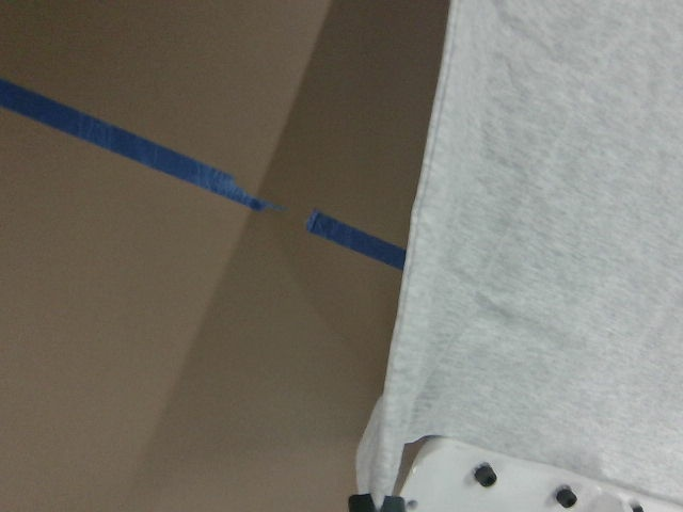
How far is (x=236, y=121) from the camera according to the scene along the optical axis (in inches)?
8.74

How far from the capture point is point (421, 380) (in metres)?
0.243

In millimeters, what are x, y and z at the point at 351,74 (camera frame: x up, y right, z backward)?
(85, 4, -227)

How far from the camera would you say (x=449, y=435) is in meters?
0.256

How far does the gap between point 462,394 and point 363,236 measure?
0.095m

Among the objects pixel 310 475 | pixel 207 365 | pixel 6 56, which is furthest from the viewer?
pixel 310 475

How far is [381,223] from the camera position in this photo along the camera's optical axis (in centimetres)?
24.9

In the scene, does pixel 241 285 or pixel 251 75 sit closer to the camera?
pixel 251 75

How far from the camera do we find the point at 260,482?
0.271 meters

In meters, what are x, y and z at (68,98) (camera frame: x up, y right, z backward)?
(0.066, -0.112, -0.204)

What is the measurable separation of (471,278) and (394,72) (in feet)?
0.344

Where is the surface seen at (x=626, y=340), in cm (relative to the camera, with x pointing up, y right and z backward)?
(-4.4, 15.2, -26.5)

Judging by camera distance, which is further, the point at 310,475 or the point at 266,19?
the point at 310,475

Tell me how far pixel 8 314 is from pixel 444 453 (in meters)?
0.219

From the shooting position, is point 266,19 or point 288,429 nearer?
point 266,19

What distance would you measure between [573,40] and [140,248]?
0.736 feet

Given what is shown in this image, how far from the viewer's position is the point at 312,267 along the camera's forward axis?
0.246m

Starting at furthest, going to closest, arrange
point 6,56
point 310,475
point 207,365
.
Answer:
point 310,475, point 207,365, point 6,56

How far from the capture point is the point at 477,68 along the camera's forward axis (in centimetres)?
22.2

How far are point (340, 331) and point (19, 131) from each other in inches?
6.66

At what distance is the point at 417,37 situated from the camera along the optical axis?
9.05 inches

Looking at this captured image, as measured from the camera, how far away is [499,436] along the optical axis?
0.857 ft

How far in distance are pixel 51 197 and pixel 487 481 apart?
0.828ft
